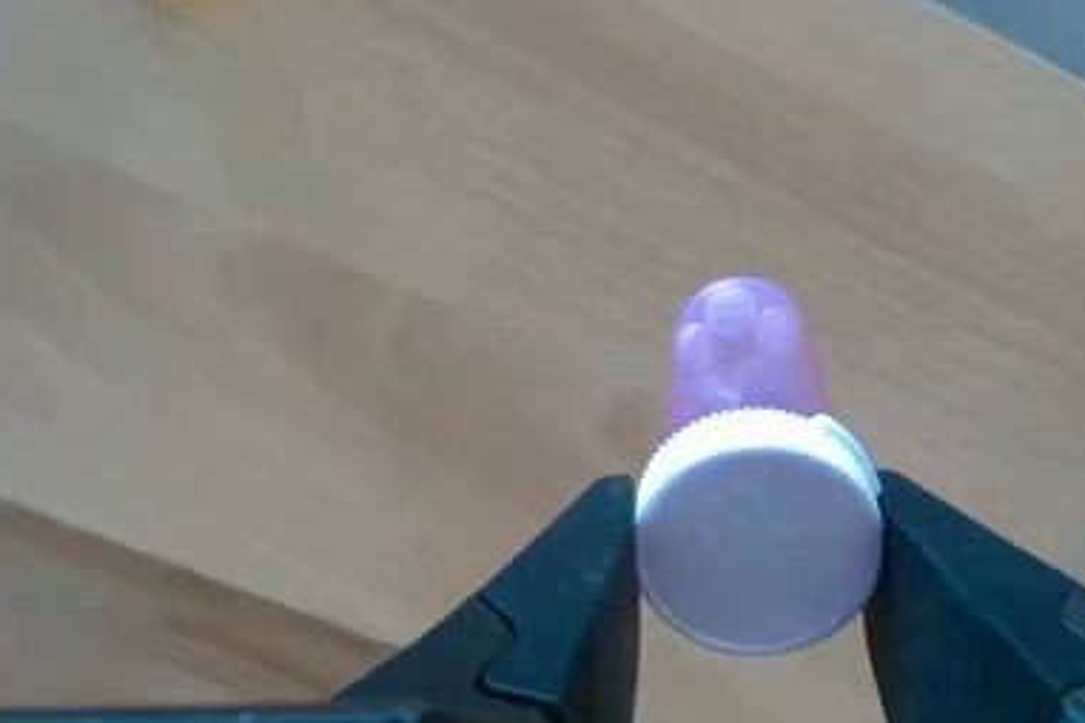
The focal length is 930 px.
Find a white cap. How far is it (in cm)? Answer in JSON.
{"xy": [758, 519], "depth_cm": 9.0}
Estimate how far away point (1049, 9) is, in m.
1.246
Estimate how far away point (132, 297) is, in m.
0.210
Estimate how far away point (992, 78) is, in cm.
23.0
